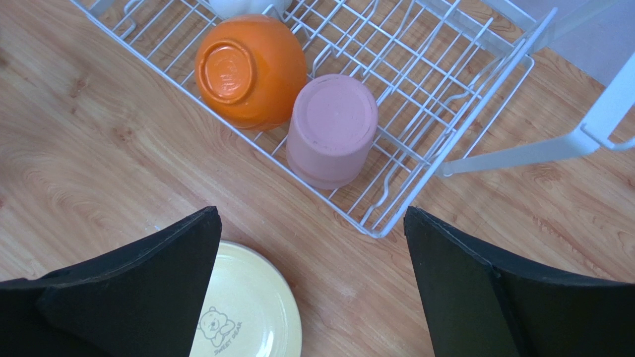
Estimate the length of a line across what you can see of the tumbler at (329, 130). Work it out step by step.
True size ≈ 6.0 cm
Edge pixels: (291, 119), (372, 144)
Size in the image = √((372 - 291)² + (144 - 119)²) = 85 px
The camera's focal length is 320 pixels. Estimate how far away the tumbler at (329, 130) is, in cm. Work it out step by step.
Depth = focal length × true size / size in the image = 320 × 6.0 / 85 = 22.6 cm
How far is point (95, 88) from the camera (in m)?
0.41
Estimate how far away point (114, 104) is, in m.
0.41
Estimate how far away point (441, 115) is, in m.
0.39
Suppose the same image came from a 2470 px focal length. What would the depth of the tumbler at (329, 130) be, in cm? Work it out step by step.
Depth = focal length × true size / size in the image = 2470 × 6.0 / 85 = 174.4 cm
